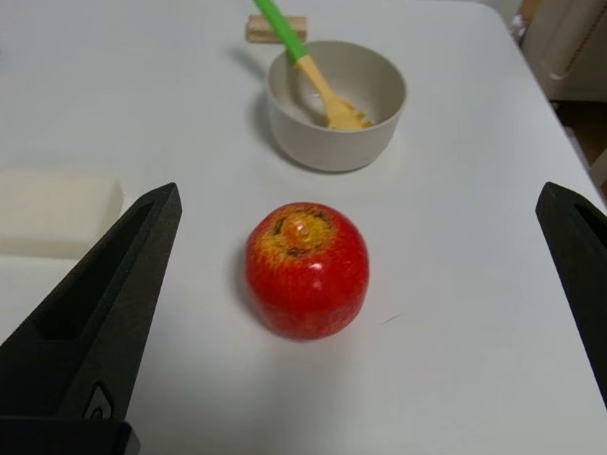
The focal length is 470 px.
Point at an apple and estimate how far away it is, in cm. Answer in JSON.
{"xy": [306, 269], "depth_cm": 25.6}
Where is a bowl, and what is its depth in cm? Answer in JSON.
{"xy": [332, 150], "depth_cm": 36.1}
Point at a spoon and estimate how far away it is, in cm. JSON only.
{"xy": [305, 63], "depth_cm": 39.2}
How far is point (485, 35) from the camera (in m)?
0.55
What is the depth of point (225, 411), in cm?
27.1
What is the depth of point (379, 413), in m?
0.28
